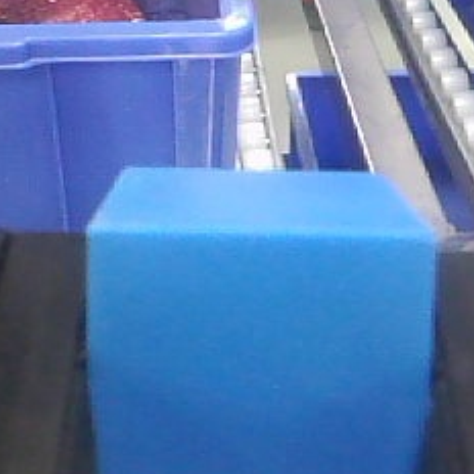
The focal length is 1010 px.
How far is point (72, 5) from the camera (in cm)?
77.2
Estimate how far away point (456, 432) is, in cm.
8.7
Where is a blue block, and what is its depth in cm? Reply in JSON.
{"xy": [262, 358], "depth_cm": 9.8}
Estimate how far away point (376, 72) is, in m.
0.76
